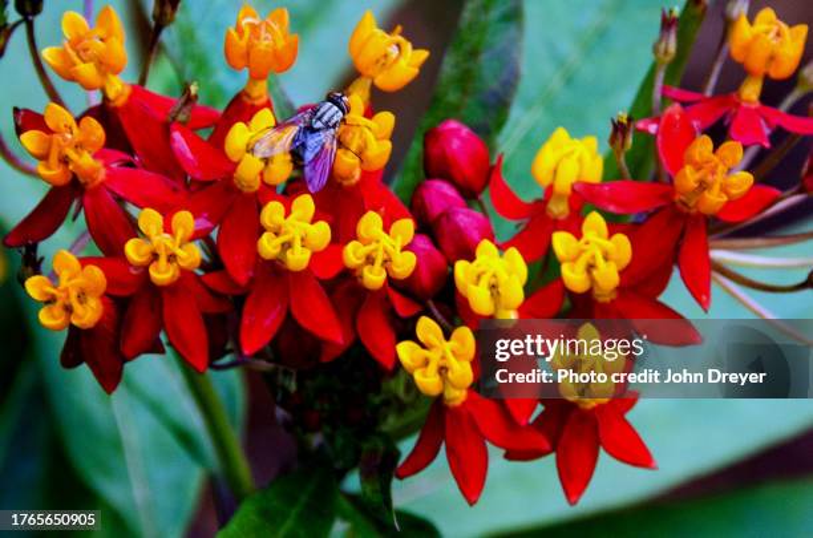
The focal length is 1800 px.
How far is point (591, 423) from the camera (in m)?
0.147
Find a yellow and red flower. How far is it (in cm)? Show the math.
Pixel: (684, 201)
Endpoints: (636, 278), (711, 142)
Span in pixels = sqrt((711 - 636)^2 + (278 - 142)^2) = 155 px
Physical span: about 1.3 cm
Distance from the camera = focal length * physical span / span in pixels = 1800 * 1.3 / 155 = 15.1 cm
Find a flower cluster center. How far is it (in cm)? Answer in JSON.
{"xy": [440, 360], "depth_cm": 14.4}
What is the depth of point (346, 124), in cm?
15.0
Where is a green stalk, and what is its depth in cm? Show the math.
Pixel: (221, 433)
Endpoints: (185, 364), (247, 496)
Span in pixels = sqrt((247 - 185)^2 + (496 - 364)^2) = 146 px
Physical span: about 1.4 cm
Distance from the camera = focal length * physical span / span in pixels = 1800 * 1.4 / 146 = 17.3 cm
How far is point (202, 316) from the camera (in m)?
0.145
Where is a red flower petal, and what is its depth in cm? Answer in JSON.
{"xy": [465, 452], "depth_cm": 14.6}
